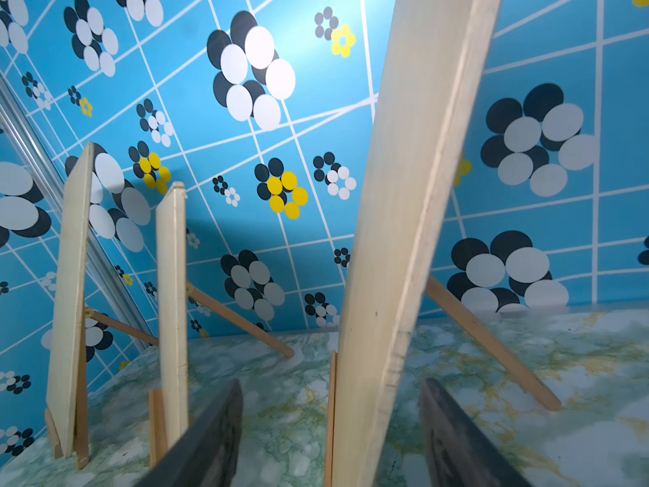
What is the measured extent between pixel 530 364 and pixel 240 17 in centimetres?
61.0

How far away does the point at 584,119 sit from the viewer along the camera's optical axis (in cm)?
33.0

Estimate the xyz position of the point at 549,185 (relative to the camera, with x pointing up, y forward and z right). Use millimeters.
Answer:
(74, 368, 305)

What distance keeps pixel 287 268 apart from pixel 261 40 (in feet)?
1.250

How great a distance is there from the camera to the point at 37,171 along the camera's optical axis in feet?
2.257

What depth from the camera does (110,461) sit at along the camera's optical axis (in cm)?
43.7

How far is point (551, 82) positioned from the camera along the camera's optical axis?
0.327 metres

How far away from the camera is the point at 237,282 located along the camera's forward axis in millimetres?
644

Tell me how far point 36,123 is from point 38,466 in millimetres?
710

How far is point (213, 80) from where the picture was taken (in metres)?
0.477

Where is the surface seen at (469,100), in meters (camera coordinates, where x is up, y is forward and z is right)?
(0.039, 0.078, 0.042)

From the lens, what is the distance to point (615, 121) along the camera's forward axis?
12.65 inches

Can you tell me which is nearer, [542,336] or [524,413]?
[524,413]

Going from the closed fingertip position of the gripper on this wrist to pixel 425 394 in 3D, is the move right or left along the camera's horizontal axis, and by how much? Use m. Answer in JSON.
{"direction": "right", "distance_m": 0.031}

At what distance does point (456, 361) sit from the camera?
1.218ft

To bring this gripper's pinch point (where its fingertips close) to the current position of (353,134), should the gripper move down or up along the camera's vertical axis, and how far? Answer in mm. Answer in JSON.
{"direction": "up", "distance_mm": 210}

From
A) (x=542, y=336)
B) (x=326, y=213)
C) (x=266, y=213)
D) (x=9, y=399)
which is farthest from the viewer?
(x=9, y=399)

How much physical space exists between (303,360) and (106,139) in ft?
2.083

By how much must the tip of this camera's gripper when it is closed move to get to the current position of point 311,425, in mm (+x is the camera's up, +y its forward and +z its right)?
(-177, 270, -18)

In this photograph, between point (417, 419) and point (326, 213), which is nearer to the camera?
point (417, 419)

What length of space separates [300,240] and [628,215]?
47.8 cm

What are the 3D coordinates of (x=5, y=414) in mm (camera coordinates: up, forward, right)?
(-343, 594, -688)

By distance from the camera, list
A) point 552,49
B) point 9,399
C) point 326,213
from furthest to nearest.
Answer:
1. point 9,399
2. point 326,213
3. point 552,49

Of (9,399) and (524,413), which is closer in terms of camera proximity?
(524,413)

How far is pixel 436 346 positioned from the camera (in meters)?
0.407

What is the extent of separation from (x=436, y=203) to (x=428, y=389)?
0.055 m

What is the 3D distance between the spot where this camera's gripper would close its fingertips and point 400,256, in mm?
55
